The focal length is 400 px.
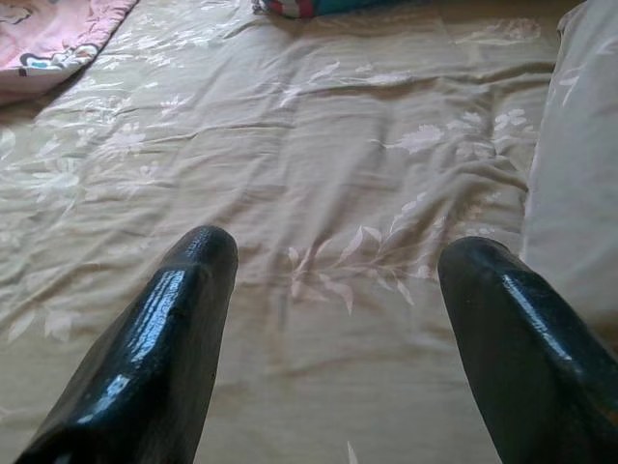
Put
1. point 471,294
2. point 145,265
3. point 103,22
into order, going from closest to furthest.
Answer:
point 471,294, point 145,265, point 103,22

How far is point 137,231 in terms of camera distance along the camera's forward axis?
1.493 ft

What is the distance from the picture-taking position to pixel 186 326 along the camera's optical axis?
64 mm

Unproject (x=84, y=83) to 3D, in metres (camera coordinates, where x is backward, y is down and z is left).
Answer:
(-0.711, -0.280, 0.430)

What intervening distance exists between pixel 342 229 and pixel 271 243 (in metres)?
0.079

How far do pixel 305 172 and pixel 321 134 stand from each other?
83 millimetres

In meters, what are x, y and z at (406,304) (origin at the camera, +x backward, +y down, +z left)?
(-0.358, 0.067, -0.088)

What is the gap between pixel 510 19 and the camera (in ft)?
2.238

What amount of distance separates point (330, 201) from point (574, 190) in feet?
0.787

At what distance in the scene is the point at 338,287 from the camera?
37.7 cm

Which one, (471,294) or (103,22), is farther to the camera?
(103,22)

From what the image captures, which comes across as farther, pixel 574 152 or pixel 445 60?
pixel 445 60

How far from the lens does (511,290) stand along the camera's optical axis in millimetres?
70

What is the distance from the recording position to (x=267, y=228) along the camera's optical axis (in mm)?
435

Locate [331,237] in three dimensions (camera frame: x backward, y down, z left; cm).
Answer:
(-41.6, 0.6, -2.1)

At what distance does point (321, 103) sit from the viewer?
59.3 centimetres

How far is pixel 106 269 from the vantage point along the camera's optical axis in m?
0.421

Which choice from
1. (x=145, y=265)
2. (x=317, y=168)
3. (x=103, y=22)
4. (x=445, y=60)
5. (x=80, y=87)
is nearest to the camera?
(x=145, y=265)

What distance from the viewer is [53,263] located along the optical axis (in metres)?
0.435

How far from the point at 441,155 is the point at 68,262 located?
469 mm

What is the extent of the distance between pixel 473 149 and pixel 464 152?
0.044 feet

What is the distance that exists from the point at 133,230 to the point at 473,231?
389 mm

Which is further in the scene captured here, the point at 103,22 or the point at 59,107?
the point at 103,22
